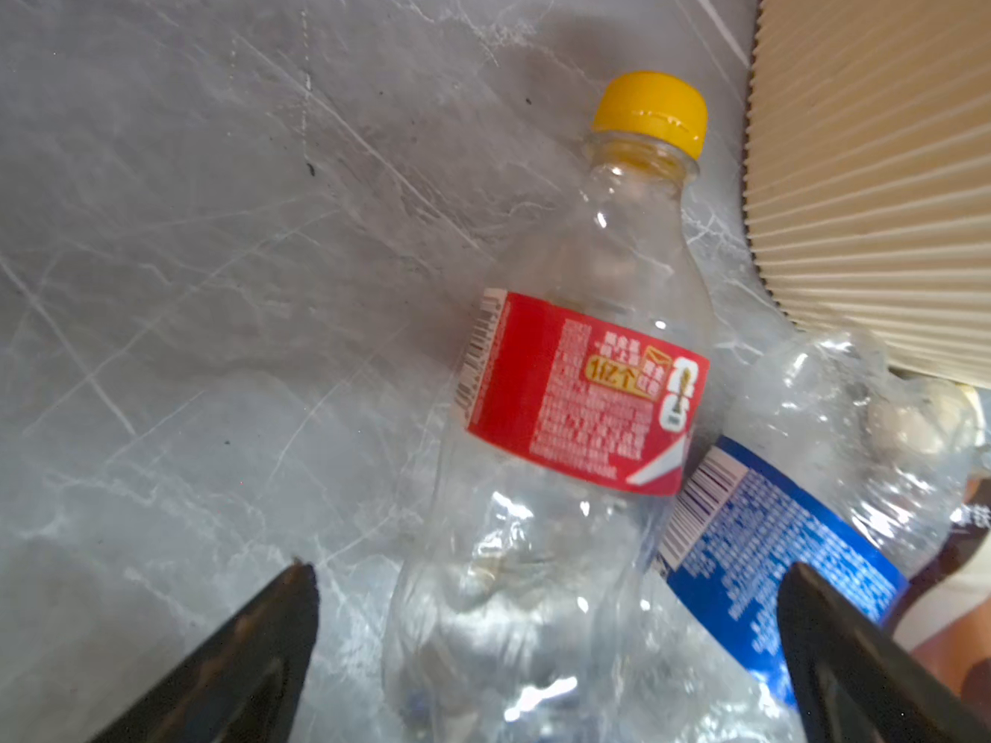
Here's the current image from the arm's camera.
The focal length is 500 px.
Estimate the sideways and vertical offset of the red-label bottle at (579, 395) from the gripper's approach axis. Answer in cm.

0.7 cm right; 2.5 cm up

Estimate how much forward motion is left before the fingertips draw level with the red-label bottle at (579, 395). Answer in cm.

2.6 cm

